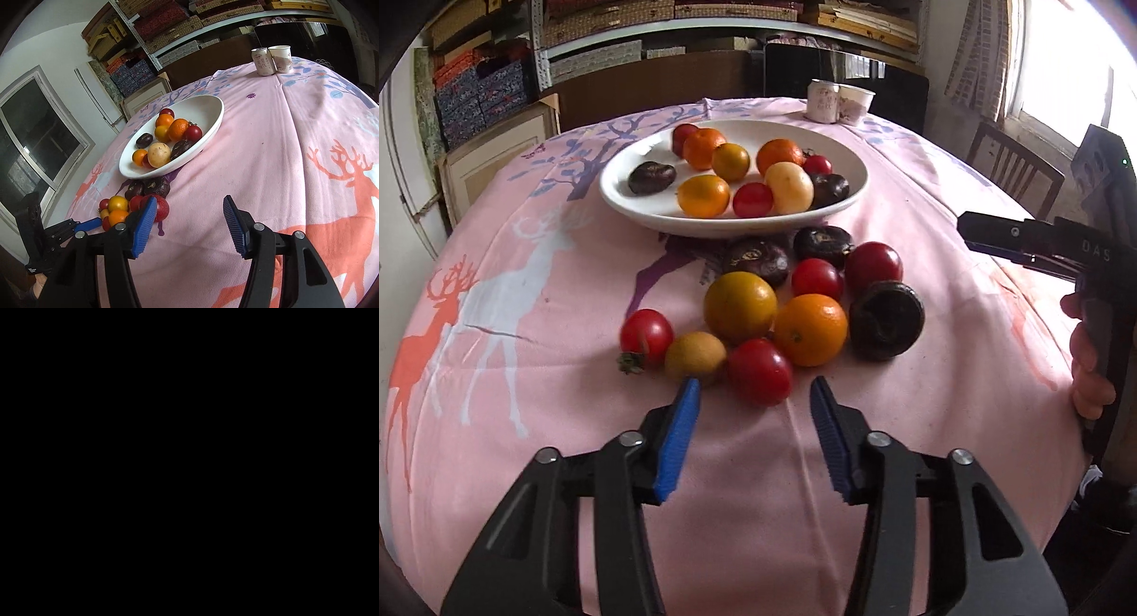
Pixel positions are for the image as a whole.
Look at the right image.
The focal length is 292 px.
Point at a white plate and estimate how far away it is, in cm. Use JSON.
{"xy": [846, 201], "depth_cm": 19.2}
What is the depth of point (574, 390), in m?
0.132
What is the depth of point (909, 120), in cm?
116.7
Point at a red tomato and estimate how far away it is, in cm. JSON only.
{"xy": [759, 372], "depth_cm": 11.8}
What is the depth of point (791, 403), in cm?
13.5
